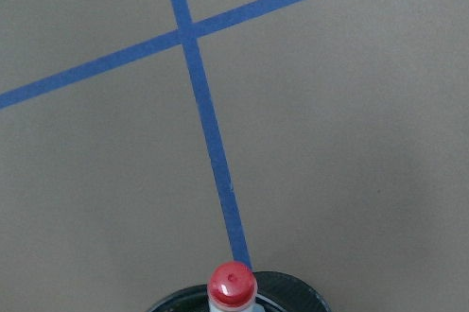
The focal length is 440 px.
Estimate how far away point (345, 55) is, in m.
0.256
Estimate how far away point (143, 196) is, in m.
0.278
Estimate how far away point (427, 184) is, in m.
0.245
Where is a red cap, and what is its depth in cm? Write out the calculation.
Location: (232, 285)
Edges: (212, 275), (253, 295)
Span in the image = √((253 - 212)² + (295 - 275)²) = 46 px
Actual span ≈ 1.5 cm
Depth = focal length × actual span / span in the image = 440 × 1.5 / 46 = 14.3 cm
